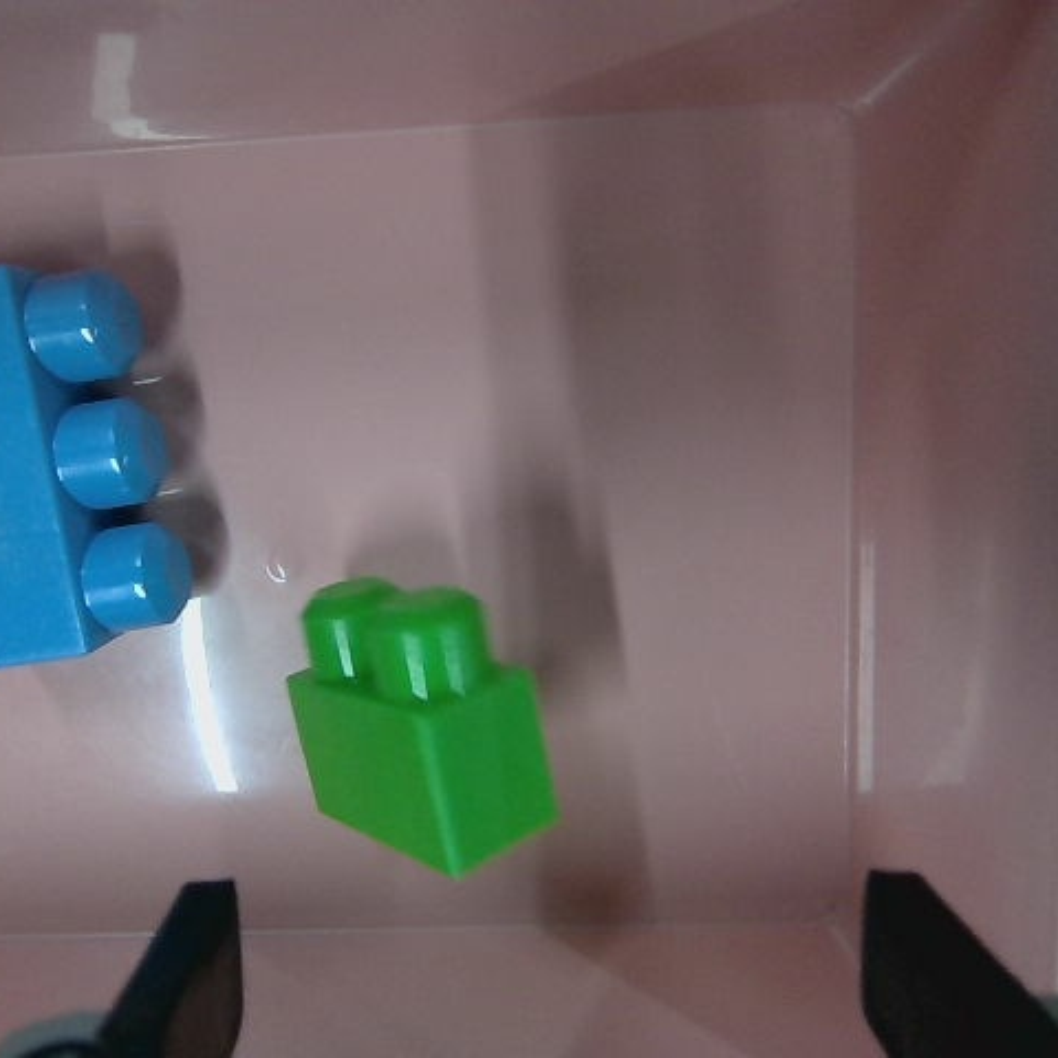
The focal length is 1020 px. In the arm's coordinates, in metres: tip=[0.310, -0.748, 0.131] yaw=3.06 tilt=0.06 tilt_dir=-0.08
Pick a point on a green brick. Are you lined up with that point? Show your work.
Green brick: pixel (422, 728)
Where the gripper would land: (544, 763)
Gap right in the picture ≈ -0.025 m
Gap up in the picture ≈ 0.013 m
Picture right, in the arm's axes = (cos(yaw), sin(yaw)) = (cos(3.06), sin(3.06)) = (-0.997, 0.082)
Picture up, in the arm's axes = (-sin(yaw), cos(yaw)) = (-0.082, -0.997)
Move = gap right * picture right + gap up * picture up = -0.025 * (-0.997, 0.082) + 0.013 * (-0.082, -0.997) = (0.024, -0.015) m
Goal = tip + move = (0.310, -0.748) + (0.024, -0.015) = (0.334, -0.763) m
Length of the move = sqrt(0.024^2 + (-0.015)^2) = 0.028 m
Lined up (within 0.02 m)? 0.028 >= 0.02, so no
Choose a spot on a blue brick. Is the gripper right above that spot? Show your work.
Blue brick: pixel (1, 499)
Where the gripper would land: (544, 763)
Gap right in the picture ≈ -0.129 m
Gap up in the picture ≈ 0.060 m
Picture right, in the arm's axes = (cos(yaw), sin(yaw)) = (cos(3.06), sin(3.06)) = (-0.997, 0.082)
Picture up, in the arm's axes = (-sin(yaw), cos(yaw)) = (-0.082, -0.997)
Move = gap right * picture right + gap up * picture up = -0.129 * (-0.997, 0.082) + 0.060 * (-0.082, -0.997) = (0.124, -0.070) m
Goal = tip + move = (0.310, -0.748) + (0.124, -0.070) = (0.434, -0.818) m
Length of the move = sqrt(0.124^2 + (-0.070)^2) = 0.142 m
Lined up (within 0.02 m)? 0.142 >= 0.02, so no
